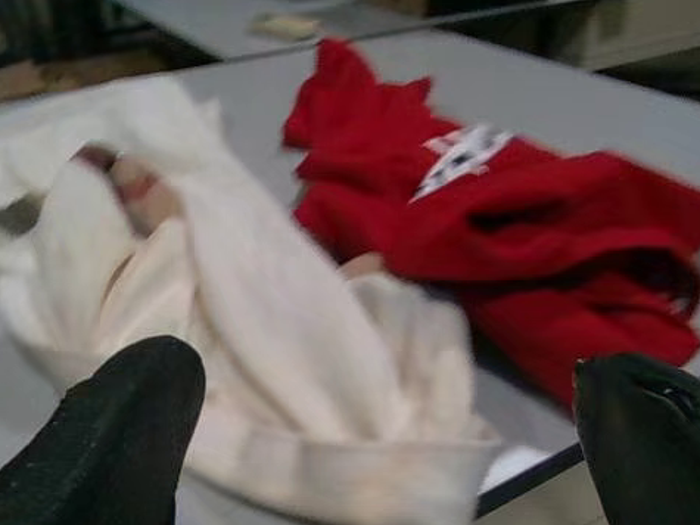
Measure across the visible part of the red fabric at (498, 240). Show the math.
True size ≈ 24.1 cm
Opposite edges: (303, 162), (689, 317)
Size in the image = √((689 - 303)² + (317 - 162)²) = 416 px
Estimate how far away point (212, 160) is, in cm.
43.7
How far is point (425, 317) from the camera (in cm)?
26.0
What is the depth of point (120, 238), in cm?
31.8
